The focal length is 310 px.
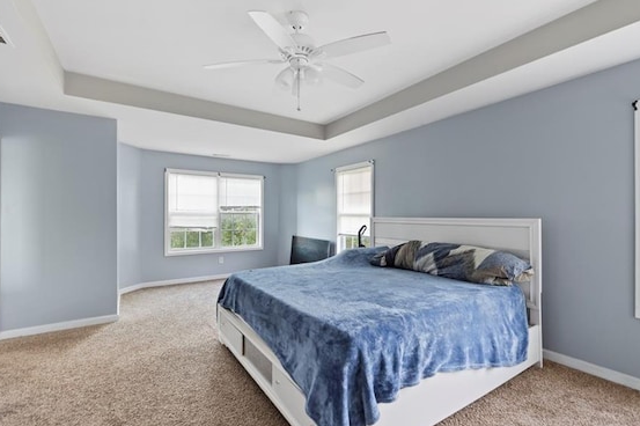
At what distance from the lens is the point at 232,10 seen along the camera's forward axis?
207cm

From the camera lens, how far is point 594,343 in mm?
2453

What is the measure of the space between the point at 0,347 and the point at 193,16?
3455 mm

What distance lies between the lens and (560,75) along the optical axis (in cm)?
255

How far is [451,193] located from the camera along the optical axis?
3.54 m

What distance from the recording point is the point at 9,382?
2289mm

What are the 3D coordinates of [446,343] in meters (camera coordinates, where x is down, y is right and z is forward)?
(0.77, 0.74, 1.82)

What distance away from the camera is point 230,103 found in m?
3.75

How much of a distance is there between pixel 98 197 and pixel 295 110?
2552mm

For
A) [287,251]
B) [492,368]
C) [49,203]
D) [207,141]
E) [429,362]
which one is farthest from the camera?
[287,251]

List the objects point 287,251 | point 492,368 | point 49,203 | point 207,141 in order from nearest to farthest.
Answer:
1. point 492,368
2. point 49,203
3. point 207,141
4. point 287,251

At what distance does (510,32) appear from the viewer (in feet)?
7.71

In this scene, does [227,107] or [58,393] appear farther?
[227,107]

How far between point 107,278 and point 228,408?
8.44ft

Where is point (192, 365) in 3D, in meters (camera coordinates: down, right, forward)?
(1.27, -1.06, 2.56)

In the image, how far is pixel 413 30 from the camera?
2.31 m

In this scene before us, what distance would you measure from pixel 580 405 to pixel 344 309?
1.73 m

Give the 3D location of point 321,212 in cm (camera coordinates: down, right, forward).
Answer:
(0, 2, 569)

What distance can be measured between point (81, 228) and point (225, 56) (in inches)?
101

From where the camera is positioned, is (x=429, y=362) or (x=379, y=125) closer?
(x=429, y=362)

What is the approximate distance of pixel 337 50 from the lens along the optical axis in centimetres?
201

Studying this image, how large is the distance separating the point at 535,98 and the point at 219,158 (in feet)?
16.2

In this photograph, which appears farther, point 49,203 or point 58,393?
point 49,203
